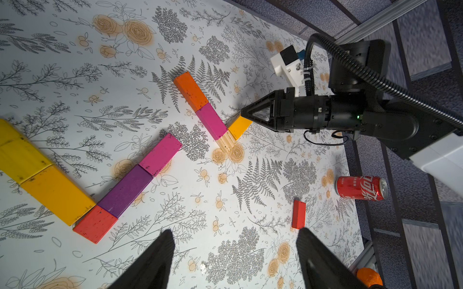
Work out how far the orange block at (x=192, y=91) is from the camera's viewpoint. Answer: 28.2 centimetres
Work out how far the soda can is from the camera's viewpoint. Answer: 46.4 centimetres
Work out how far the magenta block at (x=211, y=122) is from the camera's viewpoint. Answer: 29.5 centimetres
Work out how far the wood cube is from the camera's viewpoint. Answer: 30.5 centimetres
